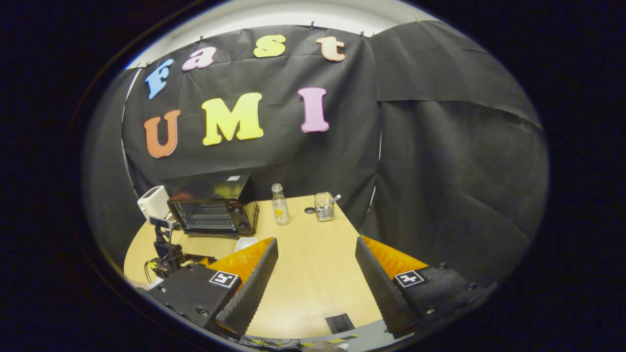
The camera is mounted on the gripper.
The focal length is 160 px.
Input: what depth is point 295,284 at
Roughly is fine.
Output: approximately 34 cm
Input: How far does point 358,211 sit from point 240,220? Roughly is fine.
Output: approximately 84 cm
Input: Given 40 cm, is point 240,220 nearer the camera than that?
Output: no
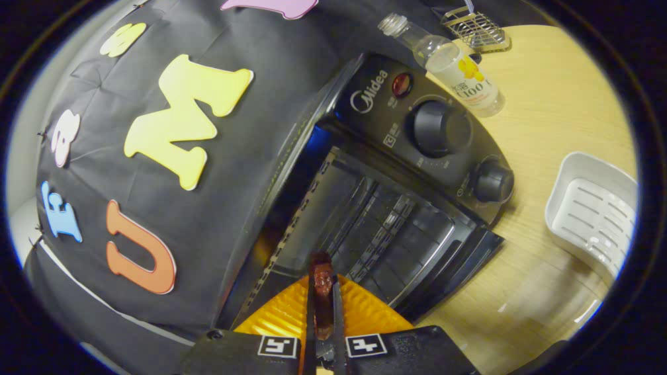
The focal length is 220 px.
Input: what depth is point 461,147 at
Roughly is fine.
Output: approximately 10 cm
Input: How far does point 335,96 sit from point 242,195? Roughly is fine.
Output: approximately 41 cm
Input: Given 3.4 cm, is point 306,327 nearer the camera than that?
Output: no
